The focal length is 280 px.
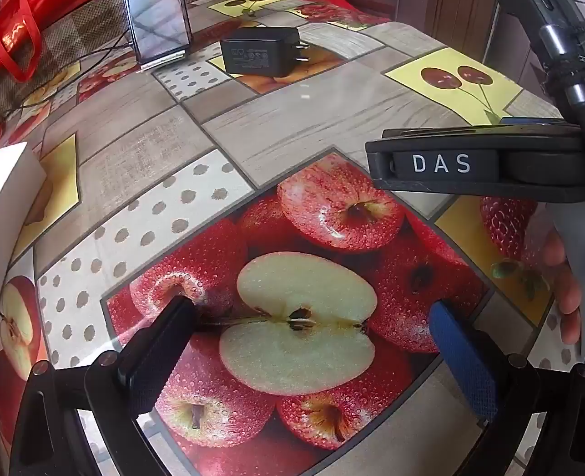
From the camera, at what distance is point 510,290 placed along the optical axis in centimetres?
10.6

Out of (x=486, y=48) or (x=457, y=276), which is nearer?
(x=457, y=276)

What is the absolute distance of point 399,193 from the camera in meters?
0.14

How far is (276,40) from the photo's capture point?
0.18 m

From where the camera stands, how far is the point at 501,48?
310mm

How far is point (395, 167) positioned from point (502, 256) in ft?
0.27

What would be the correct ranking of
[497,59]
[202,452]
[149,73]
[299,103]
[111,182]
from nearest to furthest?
[202,452]
[111,182]
[299,103]
[149,73]
[497,59]

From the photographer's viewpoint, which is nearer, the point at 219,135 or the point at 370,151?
the point at 370,151

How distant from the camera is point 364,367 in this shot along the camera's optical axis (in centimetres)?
10.0

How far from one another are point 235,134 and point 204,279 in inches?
4.01

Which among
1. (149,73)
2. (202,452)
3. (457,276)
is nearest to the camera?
(202,452)

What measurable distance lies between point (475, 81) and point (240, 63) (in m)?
0.22

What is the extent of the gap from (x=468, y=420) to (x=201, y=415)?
0.11m

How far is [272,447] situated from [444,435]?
2.70 inches

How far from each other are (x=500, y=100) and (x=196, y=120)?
0.26 meters

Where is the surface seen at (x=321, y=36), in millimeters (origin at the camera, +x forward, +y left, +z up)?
(255, -29, 226)

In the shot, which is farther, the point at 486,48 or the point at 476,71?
the point at 486,48

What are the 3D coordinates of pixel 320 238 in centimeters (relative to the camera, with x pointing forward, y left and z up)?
(13.0, -1.3, 0.0)

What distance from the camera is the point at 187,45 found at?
10.08 inches

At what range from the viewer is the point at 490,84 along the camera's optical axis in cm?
19.0

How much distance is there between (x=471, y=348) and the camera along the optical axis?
68 millimetres

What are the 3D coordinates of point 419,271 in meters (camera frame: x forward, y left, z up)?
(0.118, -0.057, -0.016)

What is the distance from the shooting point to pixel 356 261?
4.83 inches
